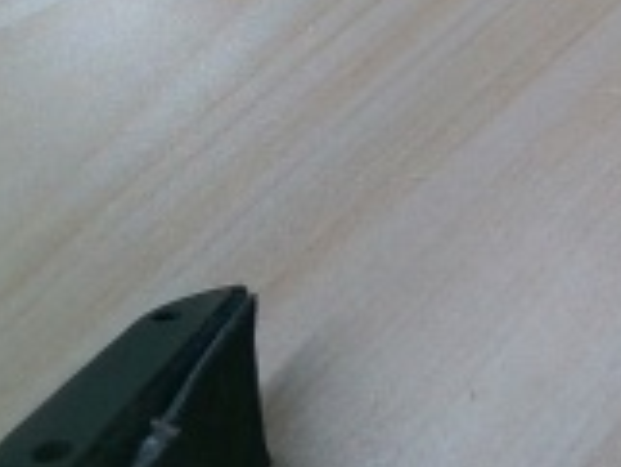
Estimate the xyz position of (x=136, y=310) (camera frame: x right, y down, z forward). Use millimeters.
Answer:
(-23, 11, 124)

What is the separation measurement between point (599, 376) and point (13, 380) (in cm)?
7.8

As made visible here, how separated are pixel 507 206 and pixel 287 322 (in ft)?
0.117

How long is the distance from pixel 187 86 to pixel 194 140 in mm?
11

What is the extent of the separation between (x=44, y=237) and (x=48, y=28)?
0.042 meters

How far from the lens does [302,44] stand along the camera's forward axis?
0.144 m

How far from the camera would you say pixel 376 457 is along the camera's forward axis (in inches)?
4.16

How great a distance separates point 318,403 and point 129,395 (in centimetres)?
4.2

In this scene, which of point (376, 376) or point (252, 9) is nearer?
point (376, 376)

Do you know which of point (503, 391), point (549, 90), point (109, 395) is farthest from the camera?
point (549, 90)

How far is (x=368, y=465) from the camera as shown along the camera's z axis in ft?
0.346

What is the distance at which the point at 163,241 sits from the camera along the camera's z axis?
0.129 m

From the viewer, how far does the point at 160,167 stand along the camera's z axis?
13.6 centimetres

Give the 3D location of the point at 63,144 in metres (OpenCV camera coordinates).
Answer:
(-0.037, -0.013, 0.141)

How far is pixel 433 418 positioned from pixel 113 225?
56 mm

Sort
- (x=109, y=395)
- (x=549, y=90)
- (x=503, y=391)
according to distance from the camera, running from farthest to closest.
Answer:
(x=549, y=90) → (x=503, y=391) → (x=109, y=395)

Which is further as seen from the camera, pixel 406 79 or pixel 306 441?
pixel 406 79

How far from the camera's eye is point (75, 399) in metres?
0.074

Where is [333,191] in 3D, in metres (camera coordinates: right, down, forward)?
(0.004, -0.006, 0.128)

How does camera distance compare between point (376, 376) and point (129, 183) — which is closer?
point (376, 376)

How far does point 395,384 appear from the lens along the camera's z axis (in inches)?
4.34

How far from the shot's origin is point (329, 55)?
0.142 m

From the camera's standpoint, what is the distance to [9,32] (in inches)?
6.13
